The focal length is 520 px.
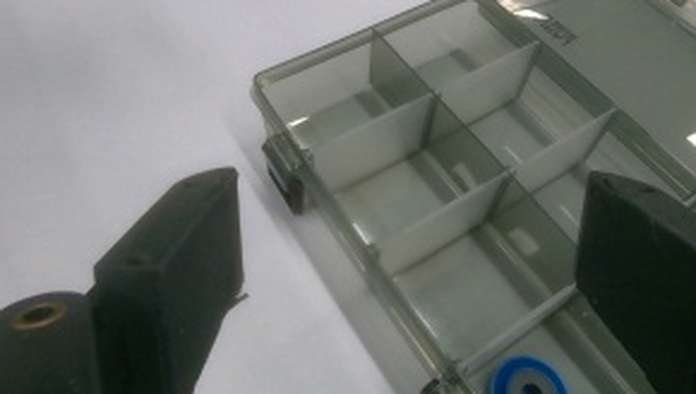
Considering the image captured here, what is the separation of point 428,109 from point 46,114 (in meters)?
0.192

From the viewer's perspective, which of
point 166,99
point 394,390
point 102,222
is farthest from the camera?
point 166,99

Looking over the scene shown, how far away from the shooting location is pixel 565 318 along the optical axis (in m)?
0.213

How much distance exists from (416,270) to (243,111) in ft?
0.394

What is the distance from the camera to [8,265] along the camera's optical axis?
8.82 inches

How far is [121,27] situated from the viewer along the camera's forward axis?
297mm

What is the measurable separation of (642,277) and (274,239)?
0.171 metres

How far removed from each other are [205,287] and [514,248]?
0.569 ft

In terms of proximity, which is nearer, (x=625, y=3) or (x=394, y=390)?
(x=394, y=390)

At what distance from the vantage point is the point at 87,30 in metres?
0.296

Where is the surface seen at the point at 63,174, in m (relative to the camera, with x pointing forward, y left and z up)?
(0.248, 0.133, 0.011)

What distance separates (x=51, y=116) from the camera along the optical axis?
26.5 cm

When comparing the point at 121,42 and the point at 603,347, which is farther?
the point at 121,42

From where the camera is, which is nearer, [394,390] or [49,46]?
[394,390]

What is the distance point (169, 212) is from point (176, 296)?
0.016m

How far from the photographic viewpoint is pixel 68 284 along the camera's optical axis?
220 mm

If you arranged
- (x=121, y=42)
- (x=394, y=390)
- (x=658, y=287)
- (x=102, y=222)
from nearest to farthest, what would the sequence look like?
1. (x=658, y=287)
2. (x=394, y=390)
3. (x=102, y=222)
4. (x=121, y=42)

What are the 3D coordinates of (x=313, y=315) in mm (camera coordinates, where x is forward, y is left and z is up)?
(215, 14, -48)

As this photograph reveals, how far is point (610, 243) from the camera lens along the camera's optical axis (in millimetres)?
88

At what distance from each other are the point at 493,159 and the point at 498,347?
0.235ft

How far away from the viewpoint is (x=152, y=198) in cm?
24.2

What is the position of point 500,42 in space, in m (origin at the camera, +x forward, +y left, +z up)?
(0.275, -0.083, 0.084)

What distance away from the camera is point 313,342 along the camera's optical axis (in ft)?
0.690
